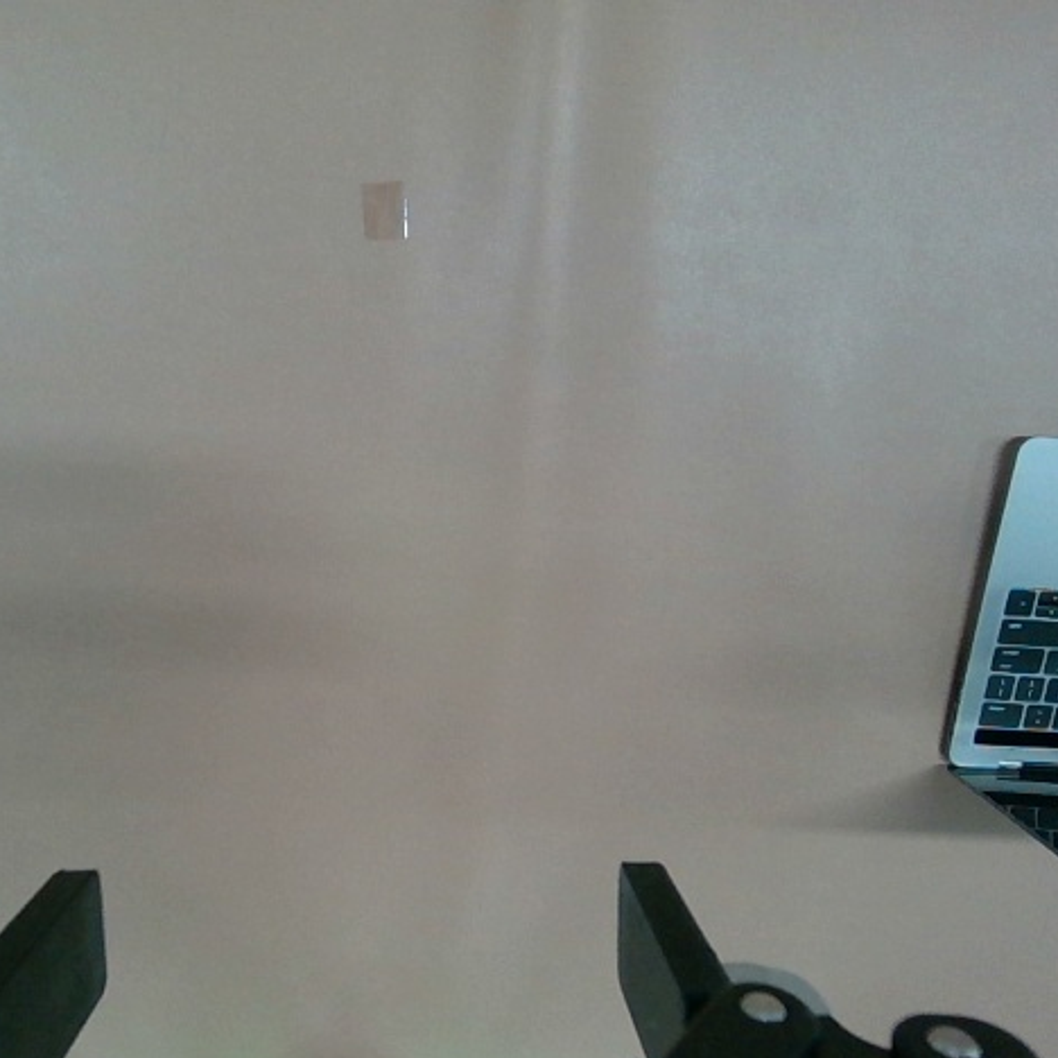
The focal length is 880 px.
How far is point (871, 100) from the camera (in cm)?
46.6
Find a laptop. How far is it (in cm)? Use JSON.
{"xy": [1043, 699], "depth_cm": 54.8}
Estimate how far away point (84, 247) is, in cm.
48.5
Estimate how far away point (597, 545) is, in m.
0.526
